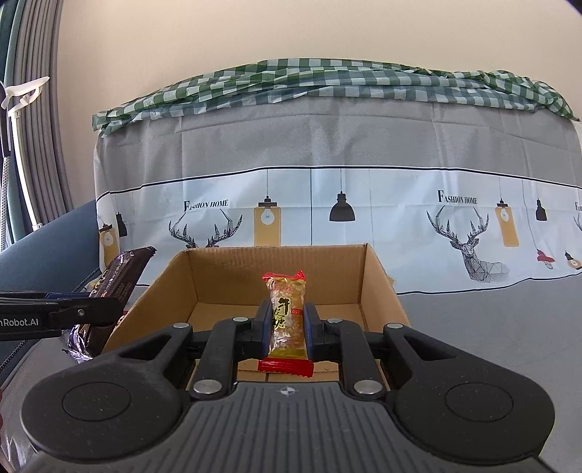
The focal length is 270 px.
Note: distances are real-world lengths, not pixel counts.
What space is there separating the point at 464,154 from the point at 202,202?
2.157 feet

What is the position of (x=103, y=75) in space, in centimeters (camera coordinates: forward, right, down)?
(67.8, -67.7, -62.0)

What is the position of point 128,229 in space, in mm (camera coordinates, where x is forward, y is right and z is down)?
(646, -430, -41)

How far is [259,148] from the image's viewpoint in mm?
598

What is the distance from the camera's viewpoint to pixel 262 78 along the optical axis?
1.827ft

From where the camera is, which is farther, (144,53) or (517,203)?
(144,53)

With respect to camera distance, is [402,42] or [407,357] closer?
[407,357]

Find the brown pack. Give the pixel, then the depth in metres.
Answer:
(122, 275), 0.190 metres

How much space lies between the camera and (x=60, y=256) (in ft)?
1.404

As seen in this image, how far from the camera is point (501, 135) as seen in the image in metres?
0.530

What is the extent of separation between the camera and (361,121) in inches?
22.39

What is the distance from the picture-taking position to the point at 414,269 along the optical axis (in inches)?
20.55

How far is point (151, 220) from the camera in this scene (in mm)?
634

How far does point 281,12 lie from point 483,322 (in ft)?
3.072

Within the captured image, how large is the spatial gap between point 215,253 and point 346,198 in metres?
0.335

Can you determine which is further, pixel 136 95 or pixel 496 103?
pixel 136 95

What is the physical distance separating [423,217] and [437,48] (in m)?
0.583

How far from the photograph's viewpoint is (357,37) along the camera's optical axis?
62.0cm
